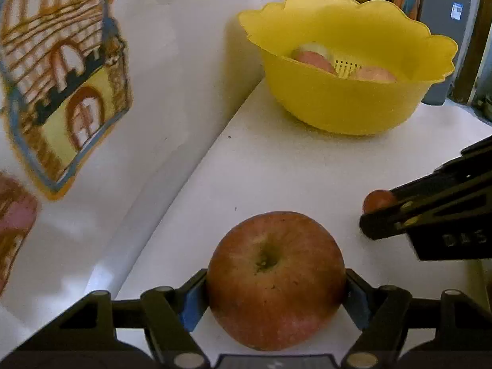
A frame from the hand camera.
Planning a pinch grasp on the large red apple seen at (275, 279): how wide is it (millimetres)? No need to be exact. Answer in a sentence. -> The real width of the large red apple seen at (275, 279) is roughly 63 mm.
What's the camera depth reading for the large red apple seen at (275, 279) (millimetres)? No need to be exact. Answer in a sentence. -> The distance between the lens and the large red apple seen at (275, 279) is 118 mm.
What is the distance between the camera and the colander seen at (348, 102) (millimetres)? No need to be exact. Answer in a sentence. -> By my estimate, the colander seen at (348, 102) is 222 mm from the camera.
